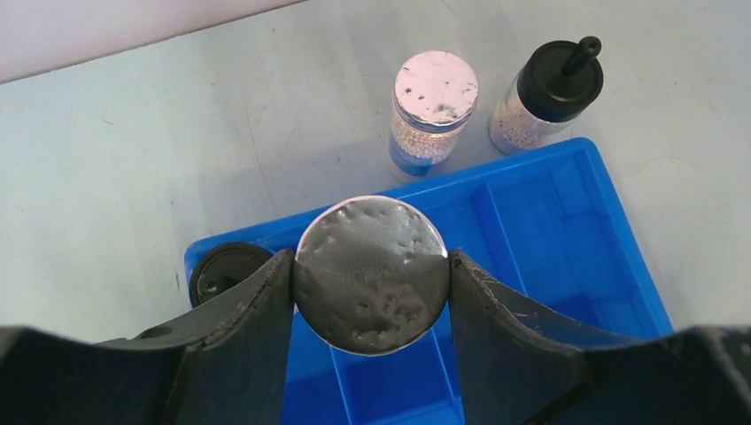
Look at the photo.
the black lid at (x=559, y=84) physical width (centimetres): 6.4
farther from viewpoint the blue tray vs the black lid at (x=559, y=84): blue tray
